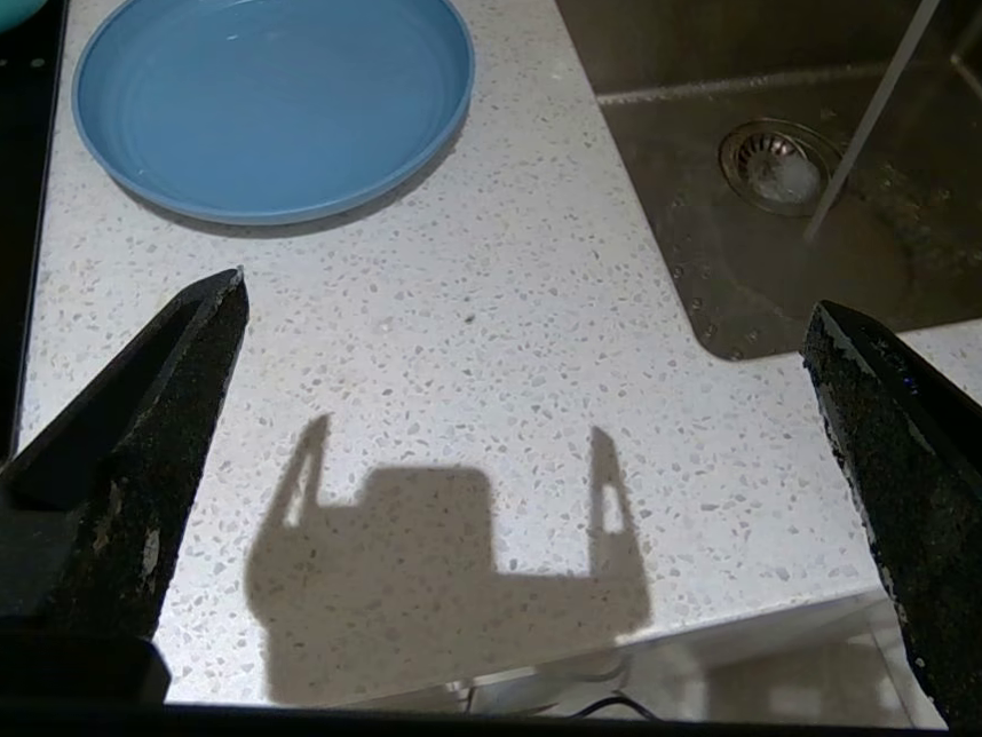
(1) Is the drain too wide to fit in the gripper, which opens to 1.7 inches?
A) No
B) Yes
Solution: B) Yes
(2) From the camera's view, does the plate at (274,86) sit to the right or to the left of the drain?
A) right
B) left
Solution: B) left
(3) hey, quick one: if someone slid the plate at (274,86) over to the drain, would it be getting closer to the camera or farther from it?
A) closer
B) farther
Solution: B) farther
